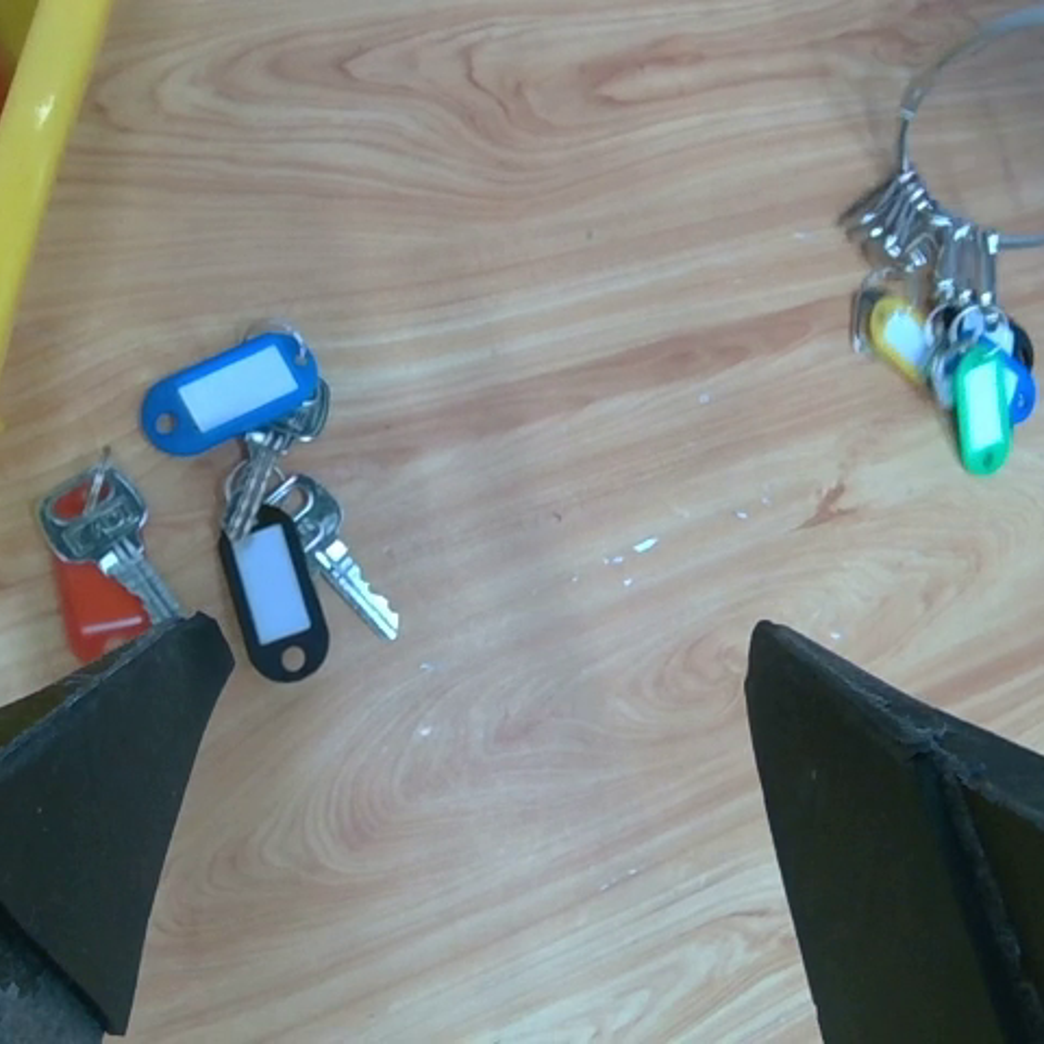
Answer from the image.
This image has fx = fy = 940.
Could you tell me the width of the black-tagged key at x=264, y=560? 0.021m
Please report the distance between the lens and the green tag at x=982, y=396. 0.339m
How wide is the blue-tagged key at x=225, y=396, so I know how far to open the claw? 0.021m
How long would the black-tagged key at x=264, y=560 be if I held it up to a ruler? 0.042m
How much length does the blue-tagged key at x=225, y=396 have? 0.048m
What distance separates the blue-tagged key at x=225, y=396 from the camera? 0.246m
